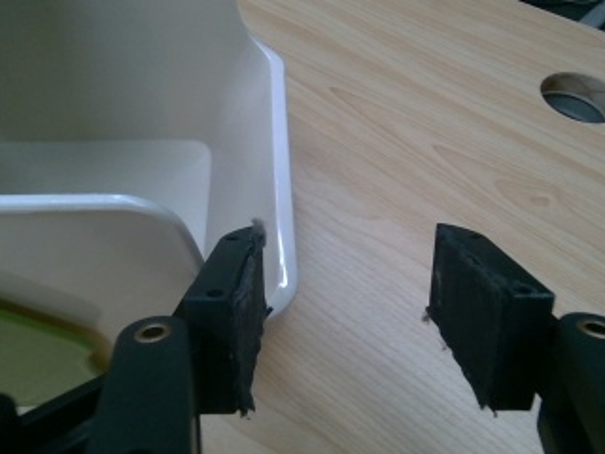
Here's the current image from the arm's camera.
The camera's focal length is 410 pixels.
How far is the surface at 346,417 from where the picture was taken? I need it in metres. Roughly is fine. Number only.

0.15

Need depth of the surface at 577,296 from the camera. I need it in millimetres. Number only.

180

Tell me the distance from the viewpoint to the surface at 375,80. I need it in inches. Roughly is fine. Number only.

10

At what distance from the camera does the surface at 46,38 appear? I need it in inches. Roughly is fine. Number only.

7

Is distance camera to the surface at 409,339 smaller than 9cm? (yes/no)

no

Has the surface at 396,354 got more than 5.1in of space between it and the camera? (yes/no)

yes

